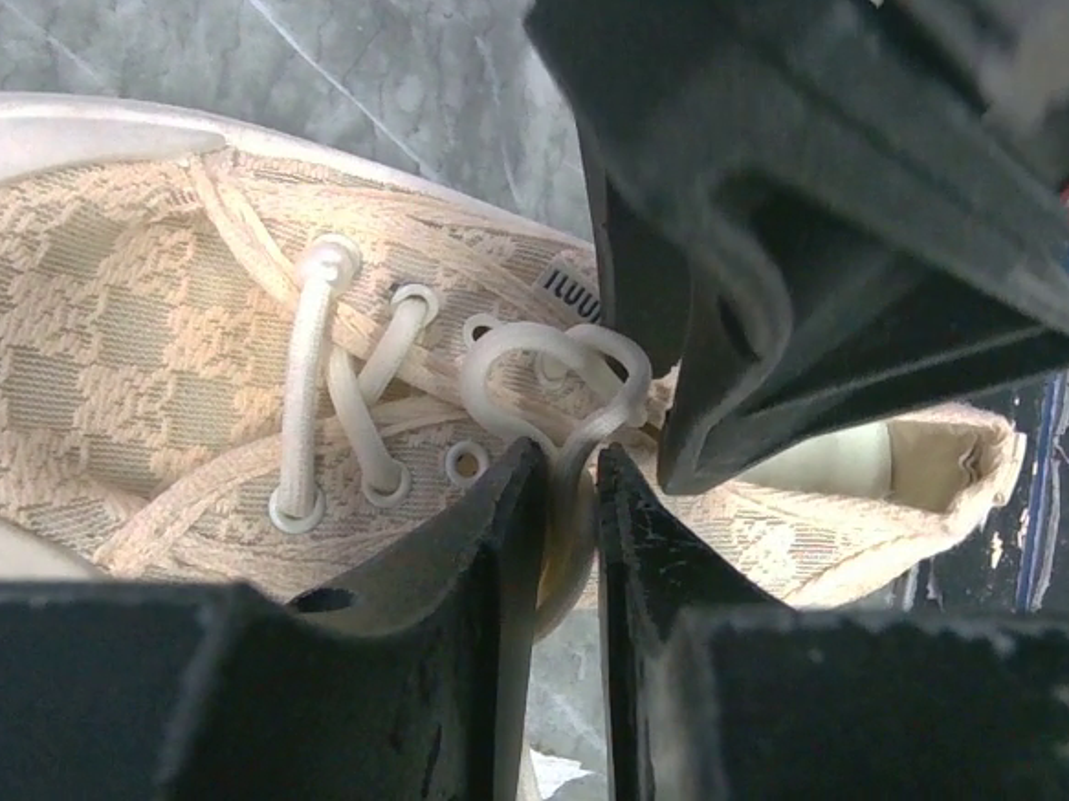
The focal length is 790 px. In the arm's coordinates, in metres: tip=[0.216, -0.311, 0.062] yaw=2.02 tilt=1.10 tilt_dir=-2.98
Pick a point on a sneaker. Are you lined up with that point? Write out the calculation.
Sneaker: at (143, 279)
Spot straight below the gripper: (570, 458)
Offset right in the picture ~ -0.073 m
Offset up in the picture ~ 0.030 m
Picture right, in the arm's axes = (cos(yaw), sin(yaw)) = (cos(2.02), sin(2.02)) = (-0.434, 0.901)
Picture up, in the arm's axes = (-sin(yaw), cos(yaw)) = (-0.901, -0.434)
Move = offset right * picture right + offset up * picture up = -0.073 * (-0.434, 0.901) + 0.030 * (-0.901, -0.434) = (0.005, -0.079) m
Goal = tip + move = (0.216, -0.311) + (0.005, -0.079) = (0.221, -0.390) m
Length of the move = sqrt(0.005**2 + (-0.079)**2) = 0.079 m
Lined up (within 0.02 m)? 0.079 >= 0.02, so no
